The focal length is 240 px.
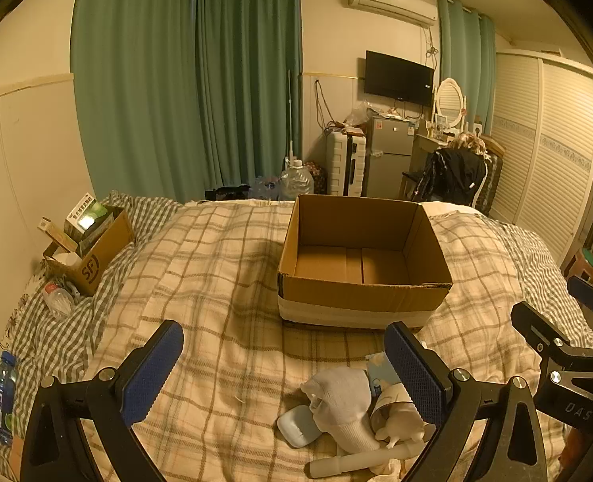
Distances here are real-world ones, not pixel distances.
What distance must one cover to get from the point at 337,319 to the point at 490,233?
438mm

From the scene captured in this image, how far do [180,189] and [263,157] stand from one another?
3.058 ft

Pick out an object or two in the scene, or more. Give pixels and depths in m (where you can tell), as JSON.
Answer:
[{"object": "plastic bottle", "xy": [58, 299]}, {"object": "light blue case", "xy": [299, 426], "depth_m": 0.220}, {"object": "blue-labelled bottle", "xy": [1, 398]}, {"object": "white sock", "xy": [340, 398], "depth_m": 0.211}, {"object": "white tube", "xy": [364, 462]}, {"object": "fridge", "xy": [388, 156], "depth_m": 1.883}]

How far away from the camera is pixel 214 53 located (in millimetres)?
1653

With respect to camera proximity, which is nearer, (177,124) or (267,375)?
(267,375)

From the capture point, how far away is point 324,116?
6.742 feet

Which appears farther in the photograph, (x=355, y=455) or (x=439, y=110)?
(x=439, y=110)

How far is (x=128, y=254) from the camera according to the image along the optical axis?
16.95 inches

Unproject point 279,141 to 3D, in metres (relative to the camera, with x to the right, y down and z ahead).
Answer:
(-0.157, -0.955, 2.217)

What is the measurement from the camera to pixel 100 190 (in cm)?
70.3

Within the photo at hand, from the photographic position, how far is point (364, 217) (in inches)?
16.27

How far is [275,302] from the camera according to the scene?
1.162 feet

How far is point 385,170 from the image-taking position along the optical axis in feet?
6.392

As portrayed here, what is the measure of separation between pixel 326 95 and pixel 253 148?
86.5cm

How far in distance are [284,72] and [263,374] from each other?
2.337 m

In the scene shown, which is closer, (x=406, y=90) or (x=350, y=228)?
(x=350, y=228)

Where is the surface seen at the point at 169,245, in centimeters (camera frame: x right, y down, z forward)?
(-23.6, 0.6, 41.3)

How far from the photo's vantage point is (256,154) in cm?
226.0
